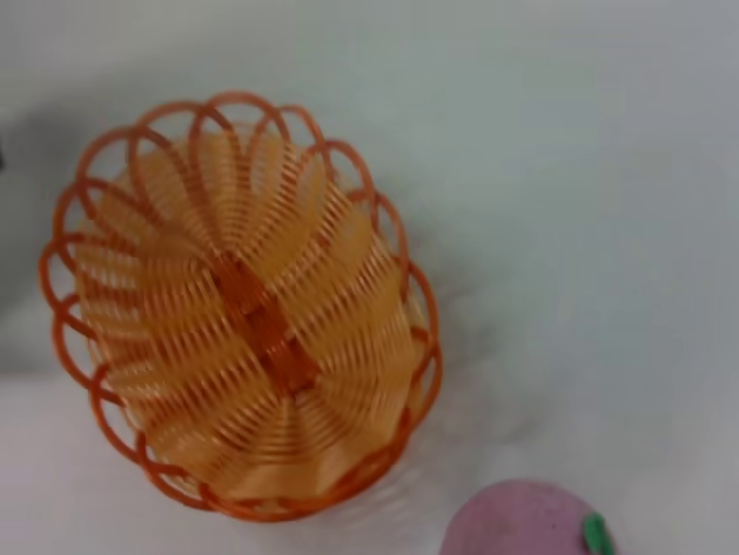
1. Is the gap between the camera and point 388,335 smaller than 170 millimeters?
no
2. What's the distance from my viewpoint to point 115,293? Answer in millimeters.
That's 269 millimeters.
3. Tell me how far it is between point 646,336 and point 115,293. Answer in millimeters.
approx 194 millimeters
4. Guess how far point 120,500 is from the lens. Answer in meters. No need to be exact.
Its depth is about 0.25 meters.
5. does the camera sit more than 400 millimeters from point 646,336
no
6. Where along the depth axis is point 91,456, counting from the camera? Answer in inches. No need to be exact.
I'd say 10 inches.
